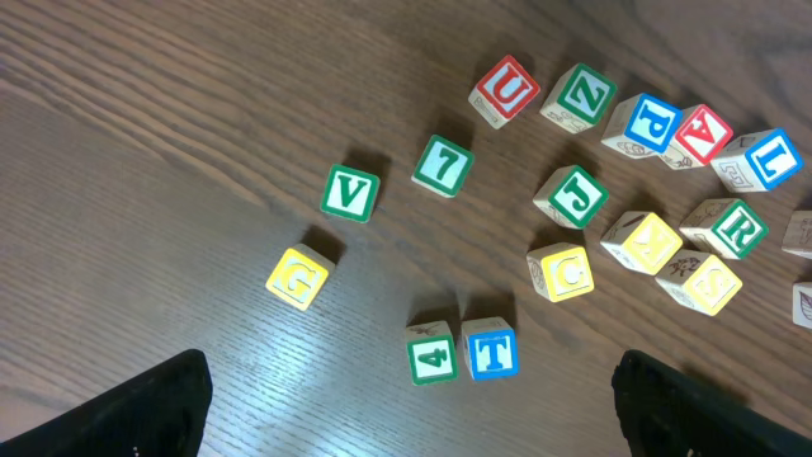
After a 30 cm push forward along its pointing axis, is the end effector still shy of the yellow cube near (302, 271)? No.
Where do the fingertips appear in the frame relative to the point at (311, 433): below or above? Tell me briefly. In the frame, the fingertips are above the point at (311, 433).
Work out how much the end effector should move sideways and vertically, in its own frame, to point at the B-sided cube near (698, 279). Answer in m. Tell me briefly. Go 0.188 m right and 0.074 m down.
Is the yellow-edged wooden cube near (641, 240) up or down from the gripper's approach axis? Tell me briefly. Go down.
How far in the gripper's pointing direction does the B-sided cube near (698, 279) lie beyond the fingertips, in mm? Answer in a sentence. Ignoring sideways offset, the B-sided cube near (698, 279) is ahead of the fingertips along the tool axis by 153 mm.
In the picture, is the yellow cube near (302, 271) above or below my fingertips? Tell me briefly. In the picture, the yellow cube near (302, 271) is above the fingertips.
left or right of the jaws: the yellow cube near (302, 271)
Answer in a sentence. From the hand's current position, the yellow cube near (302, 271) is to the left.
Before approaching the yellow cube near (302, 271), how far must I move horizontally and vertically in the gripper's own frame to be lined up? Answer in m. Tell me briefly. Move the gripper 0.066 m left and 0.064 m down.
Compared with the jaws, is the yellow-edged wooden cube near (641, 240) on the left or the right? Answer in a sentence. The yellow-edged wooden cube near (641, 240) lies to the gripper's right.
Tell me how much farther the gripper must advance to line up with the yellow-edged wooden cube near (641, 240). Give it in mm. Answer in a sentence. Along where the gripper points, the separation between its tips and the yellow-edged wooden cube near (641, 240) is 162 mm.
